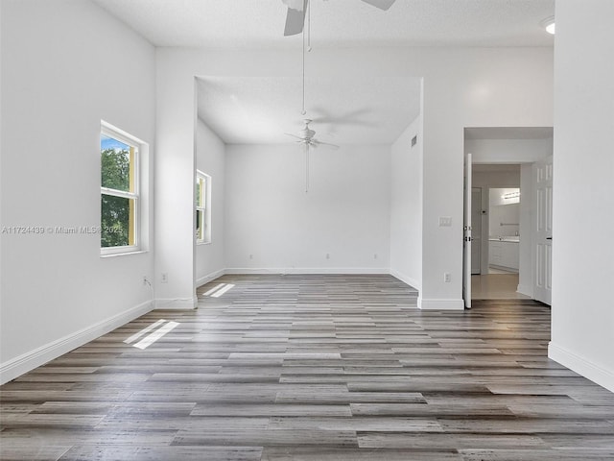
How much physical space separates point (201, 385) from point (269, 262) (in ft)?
21.1

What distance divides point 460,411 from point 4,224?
3.08 m

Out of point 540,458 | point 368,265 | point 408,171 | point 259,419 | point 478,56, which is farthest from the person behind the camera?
point 368,265

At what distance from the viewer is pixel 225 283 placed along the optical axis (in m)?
7.23

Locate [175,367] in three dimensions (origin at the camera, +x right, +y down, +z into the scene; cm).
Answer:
(-98, 101, 280)

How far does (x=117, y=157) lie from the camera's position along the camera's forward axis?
14.0ft

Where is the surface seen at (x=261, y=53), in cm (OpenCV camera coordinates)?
(-59, -229, 489)

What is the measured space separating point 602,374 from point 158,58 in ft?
18.1

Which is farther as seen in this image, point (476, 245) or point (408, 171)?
point (476, 245)

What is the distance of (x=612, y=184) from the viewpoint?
247 cm

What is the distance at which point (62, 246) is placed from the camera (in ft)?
10.2

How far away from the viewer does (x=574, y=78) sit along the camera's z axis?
2861 millimetres

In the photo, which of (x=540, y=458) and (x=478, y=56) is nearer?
(x=540, y=458)

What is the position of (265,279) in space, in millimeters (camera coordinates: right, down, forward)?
(-862, 1020, 7805)

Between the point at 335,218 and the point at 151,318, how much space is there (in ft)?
17.5

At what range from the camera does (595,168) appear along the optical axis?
263cm

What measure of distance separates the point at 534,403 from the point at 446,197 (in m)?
3.11

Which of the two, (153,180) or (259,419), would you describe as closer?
(259,419)

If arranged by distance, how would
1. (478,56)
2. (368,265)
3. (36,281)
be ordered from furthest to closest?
(368,265), (478,56), (36,281)

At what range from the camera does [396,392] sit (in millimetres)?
2365

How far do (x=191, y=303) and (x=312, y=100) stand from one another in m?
3.44

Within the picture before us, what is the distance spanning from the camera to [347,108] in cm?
616

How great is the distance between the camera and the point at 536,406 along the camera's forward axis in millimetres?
2188
